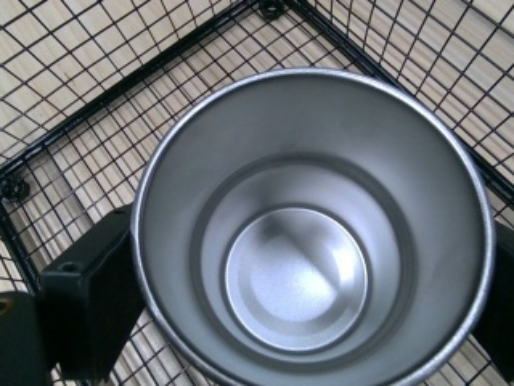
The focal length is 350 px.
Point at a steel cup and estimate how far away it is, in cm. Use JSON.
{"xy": [296, 274], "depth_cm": 10.8}
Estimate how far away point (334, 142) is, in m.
0.092
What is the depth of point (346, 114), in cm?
8.5
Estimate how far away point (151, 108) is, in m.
0.198
